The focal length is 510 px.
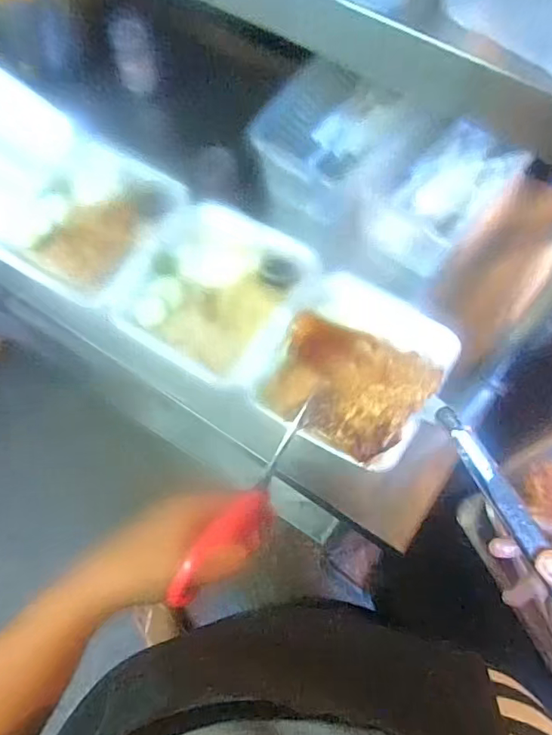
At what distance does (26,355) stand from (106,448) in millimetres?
323

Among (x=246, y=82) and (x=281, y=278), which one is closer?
(x=281, y=278)

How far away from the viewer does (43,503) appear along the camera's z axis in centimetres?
127.8

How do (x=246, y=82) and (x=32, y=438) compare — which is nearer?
(x=246, y=82)

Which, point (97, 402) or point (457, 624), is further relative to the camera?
point (97, 402)

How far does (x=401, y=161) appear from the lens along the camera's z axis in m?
0.66

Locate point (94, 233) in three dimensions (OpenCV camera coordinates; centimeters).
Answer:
(-20.4, -14.8, 58.7)

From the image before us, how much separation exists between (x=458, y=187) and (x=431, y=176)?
37 mm

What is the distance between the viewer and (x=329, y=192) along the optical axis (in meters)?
0.61

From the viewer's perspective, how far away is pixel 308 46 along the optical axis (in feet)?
2.32

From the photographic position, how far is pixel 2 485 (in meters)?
1.29

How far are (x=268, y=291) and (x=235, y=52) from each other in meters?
0.37

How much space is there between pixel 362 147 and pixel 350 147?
0.64 inches

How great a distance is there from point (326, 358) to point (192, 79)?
1.806ft

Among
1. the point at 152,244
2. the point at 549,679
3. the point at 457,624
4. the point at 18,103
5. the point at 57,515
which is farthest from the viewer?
the point at 57,515

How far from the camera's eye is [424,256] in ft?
1.92

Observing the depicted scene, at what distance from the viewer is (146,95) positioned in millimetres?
739

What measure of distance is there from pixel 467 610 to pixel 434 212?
452 millimetres

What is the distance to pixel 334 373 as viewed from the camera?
1.207ft

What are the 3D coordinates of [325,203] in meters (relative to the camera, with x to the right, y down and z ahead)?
(0.058, -0.188, 0.610)

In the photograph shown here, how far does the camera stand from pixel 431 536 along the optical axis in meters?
0.54

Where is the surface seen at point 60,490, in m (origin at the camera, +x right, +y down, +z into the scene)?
(-0.557, 0.322, 1.290)

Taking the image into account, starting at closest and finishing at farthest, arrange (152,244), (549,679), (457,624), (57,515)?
(549,679) < (457,624) < (152,244) < (57,515)
